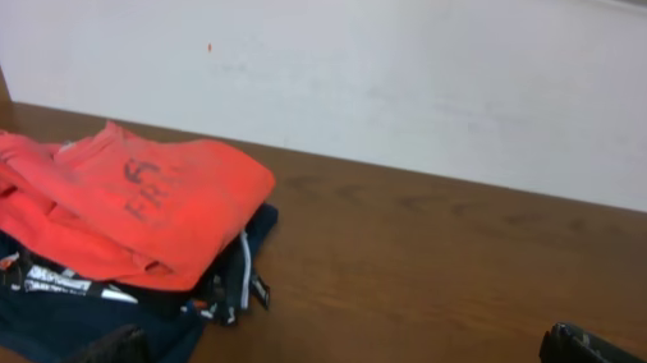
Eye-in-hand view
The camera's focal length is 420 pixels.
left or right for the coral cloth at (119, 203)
left
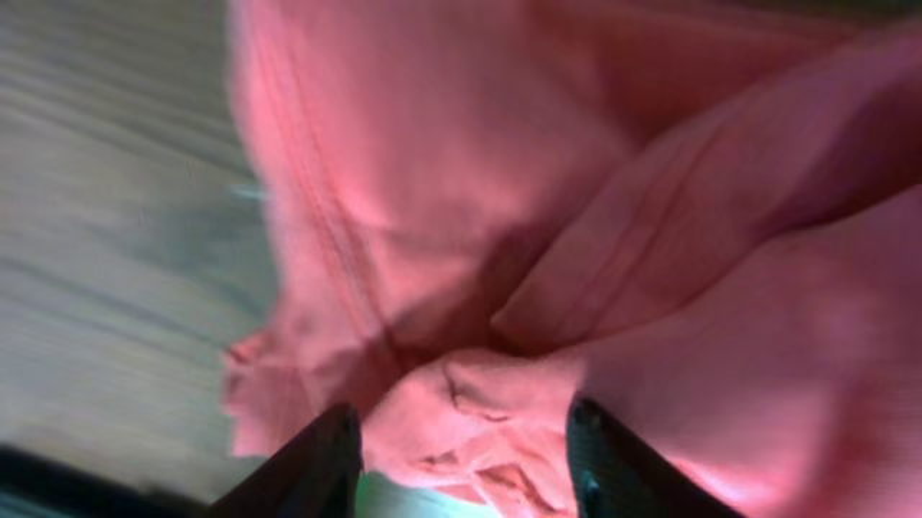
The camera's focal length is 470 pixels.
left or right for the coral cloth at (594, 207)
right
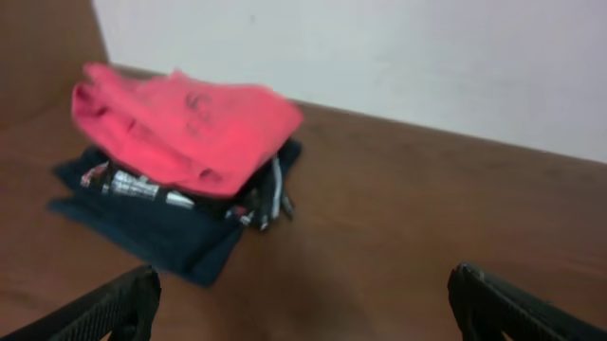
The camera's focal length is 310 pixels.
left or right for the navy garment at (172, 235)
left
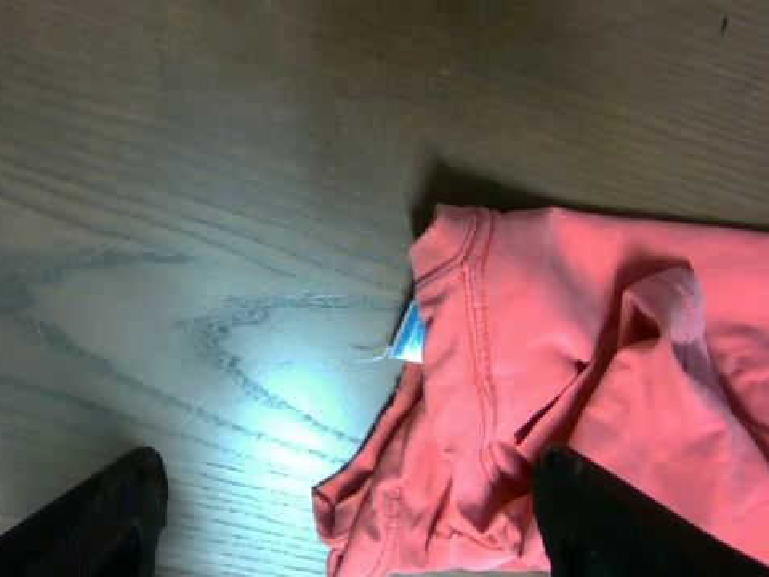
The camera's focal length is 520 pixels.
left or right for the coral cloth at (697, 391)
right
